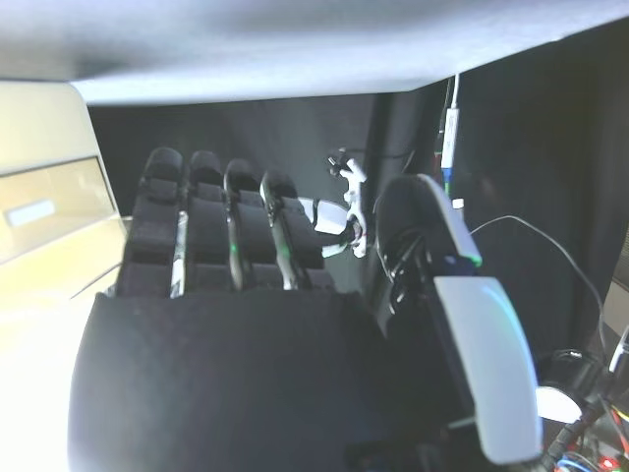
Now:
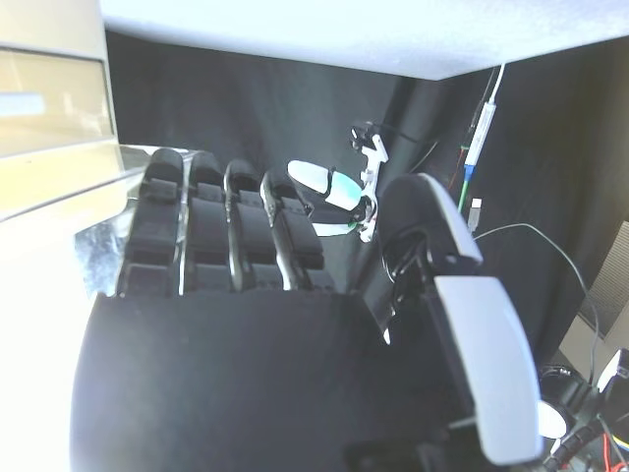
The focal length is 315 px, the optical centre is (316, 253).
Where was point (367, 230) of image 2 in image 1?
[359, 246]
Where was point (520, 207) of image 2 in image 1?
[524, 193]
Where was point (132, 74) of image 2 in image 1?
[138, 139]
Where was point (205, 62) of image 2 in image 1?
[199, 117]
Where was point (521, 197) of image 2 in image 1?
[522, 183]
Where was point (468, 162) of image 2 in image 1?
[444, 166]
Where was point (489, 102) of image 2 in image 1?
[452, 107]
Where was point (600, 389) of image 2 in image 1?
[610, 368]
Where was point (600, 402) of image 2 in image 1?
[610, 381]
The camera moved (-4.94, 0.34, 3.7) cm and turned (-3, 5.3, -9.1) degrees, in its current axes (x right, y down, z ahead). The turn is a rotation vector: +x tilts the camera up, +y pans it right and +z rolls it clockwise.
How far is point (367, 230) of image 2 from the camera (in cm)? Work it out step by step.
Same point in image 1: (359, 246)
Lens distortion: small
Corrected for the turn = (359, 246) rotated by (3, -5.3, 9.1) degrees = (332, 234)
Shift in x = 332 - 367 = -35 px
Pixels from centre = 332 - 316 = 16 px
Depth = (focal length * move right - pixels from centre * move ahead) / shift = (315 * (-4.94) - 16 * 3.7) / (-35) = (-1556.1 - 59.2) / (-35) = -1615.3 / (-35) = 46.2 cm
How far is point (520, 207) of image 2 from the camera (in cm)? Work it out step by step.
Same point in image 1: (524, 193)
Lens distortion: too large to triangulate
Depth ≈ 85.2 cm
